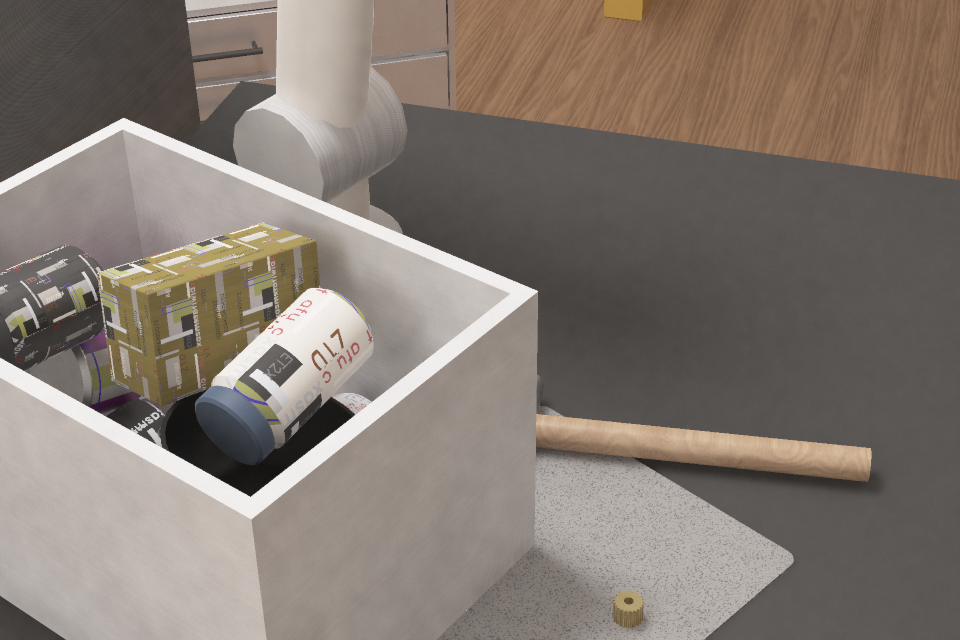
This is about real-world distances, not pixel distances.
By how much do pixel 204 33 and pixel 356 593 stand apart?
5.896 ft

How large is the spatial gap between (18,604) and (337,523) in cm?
30.3

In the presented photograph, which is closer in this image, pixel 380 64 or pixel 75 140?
pixel 75 140

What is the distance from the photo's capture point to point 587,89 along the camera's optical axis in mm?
3640

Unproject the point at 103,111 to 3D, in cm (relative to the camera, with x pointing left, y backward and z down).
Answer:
(36.7, -156.9, -20.3)

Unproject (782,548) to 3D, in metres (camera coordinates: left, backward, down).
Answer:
(-0.214, -1.138, 0.162)

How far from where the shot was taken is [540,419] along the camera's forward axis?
1.22 meters

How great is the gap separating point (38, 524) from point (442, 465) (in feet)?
0.85

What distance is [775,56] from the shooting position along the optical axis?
3.76 metres

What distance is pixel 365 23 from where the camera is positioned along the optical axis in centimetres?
125.9

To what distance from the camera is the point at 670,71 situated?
3707 mm

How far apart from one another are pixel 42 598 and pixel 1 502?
3.04 inches

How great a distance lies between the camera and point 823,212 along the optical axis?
4.918 ft

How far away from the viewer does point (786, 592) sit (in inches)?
43.52

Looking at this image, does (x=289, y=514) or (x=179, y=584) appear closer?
(x=289, y=514)

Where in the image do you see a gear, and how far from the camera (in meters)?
(628, 609), 1.070 meters

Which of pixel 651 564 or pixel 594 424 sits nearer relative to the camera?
pixel 651 564

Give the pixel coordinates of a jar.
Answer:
(285,375)

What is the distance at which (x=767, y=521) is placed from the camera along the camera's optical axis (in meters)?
1.16
